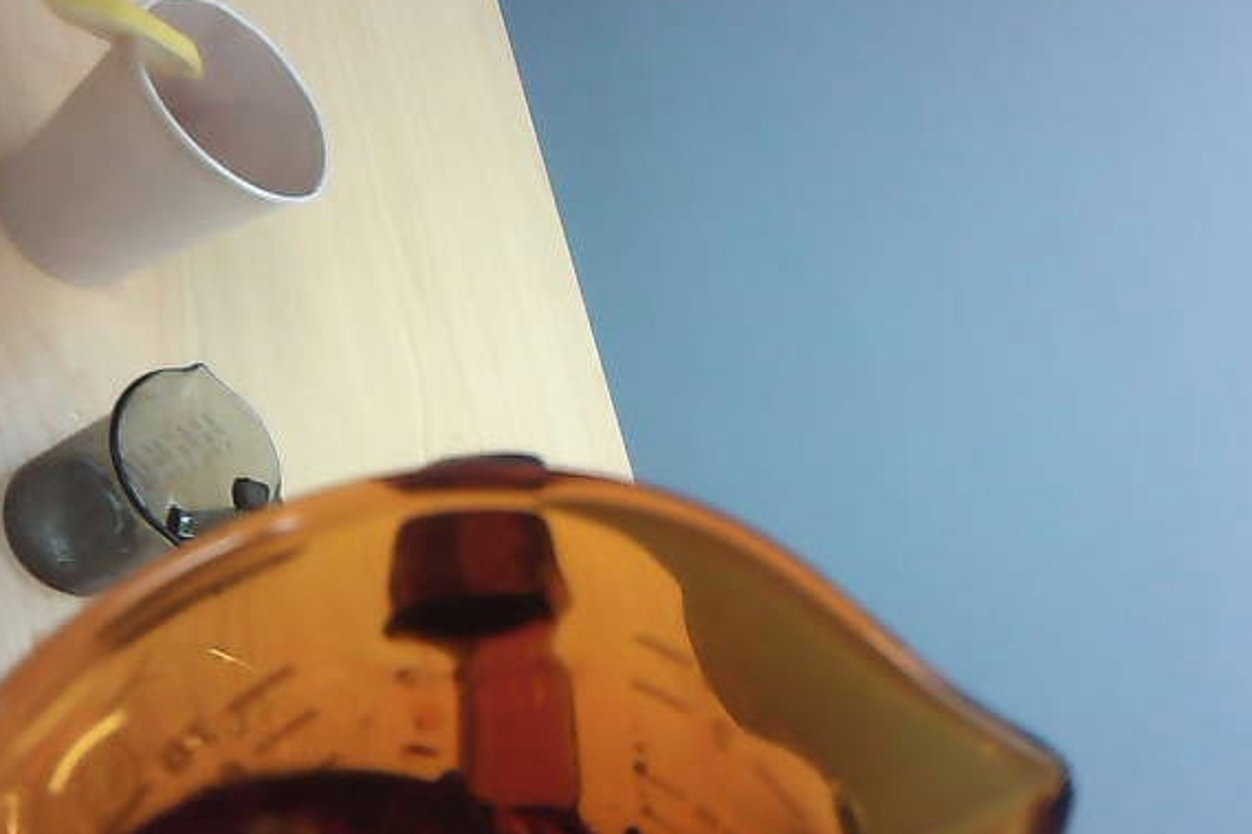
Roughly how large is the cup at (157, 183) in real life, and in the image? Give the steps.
Physical span ≈ 11.0 cm
Endpoints: (76, 282), (274, 44)
Apparent span = √((274 − 76)² + (282 − 44)²) = 310 px
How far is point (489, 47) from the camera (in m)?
0.750
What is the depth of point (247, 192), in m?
0.317
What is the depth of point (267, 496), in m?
0.333
